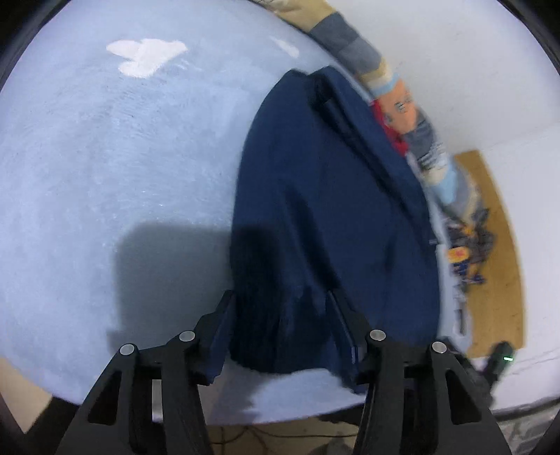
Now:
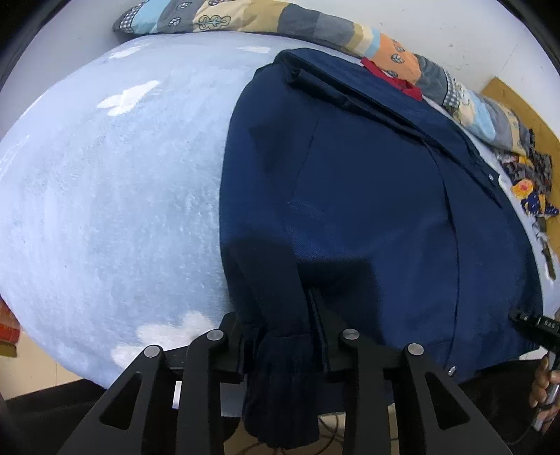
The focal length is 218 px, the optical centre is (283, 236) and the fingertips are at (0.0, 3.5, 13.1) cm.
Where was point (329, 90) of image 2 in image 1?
[342, 125]
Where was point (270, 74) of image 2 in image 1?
[297, 85]
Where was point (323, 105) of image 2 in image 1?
[331, 133]
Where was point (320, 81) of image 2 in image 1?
[339, 115]
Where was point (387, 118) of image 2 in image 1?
[373, 163]
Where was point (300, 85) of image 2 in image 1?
[320, 109]
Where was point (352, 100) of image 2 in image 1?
[355, 139]
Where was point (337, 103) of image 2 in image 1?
[343, 136]
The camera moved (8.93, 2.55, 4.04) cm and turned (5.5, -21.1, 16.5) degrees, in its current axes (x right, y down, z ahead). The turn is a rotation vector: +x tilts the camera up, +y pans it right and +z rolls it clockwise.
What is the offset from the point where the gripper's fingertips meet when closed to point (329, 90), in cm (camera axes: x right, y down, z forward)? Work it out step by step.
In image 1: (342, 125)
Lens distortion: too large to triangulate
Depth by eye ≈ 22.1 cm
Right of the camera ≈ 5.8 cm
Down from the camera ≈ -18.0 cm
Offset = (right, down, depth) - fingertips = (5.8, -18.0, 22.1) - (0.0, 3.5, 13.1) = (5.8, -21.5, 9.0) cm
If I closed now, would that point be between the fingertips? no
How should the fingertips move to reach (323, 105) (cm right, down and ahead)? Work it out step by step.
In image 1: (331, 133)
Lens distortion: significant, but it mostly cancels in the depth
Corrected for the turn = (331, 133) rotated by (-5.5, 21.1, -16.5) degrees = (387, 124)
Parallax in x = 387 - 323 = 64 px
Pixels from centre = 387 - 283 = 104 px
Depth = (focal length × move right - pixels from centre × move ahead) / parallax = (218 × 8.93 - 104 × 4.04) / 64 = (1946.74 - 420.16) / 64 = 1526.58 / 64 = 23.9 cm
Right of the camera ≈ 5.2 cm
Down from the camera ≈ -16.8 cm
Offset = (right, down, depth) - fingertips = (5.2, -16.8, 23.9) - (0.0, 3.5, 13.1) = (5.2, -20.3, 10.8) cm
If I closed now, would that point be between the fingertips? no
